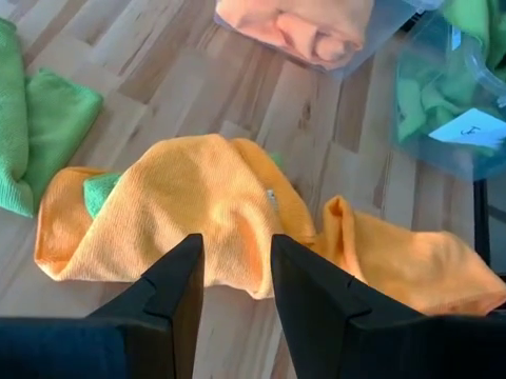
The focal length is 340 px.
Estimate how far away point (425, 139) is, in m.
0.43
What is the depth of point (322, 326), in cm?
6.9
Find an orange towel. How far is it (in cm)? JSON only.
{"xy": [186, 200], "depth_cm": 30.2}
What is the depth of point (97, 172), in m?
0.33
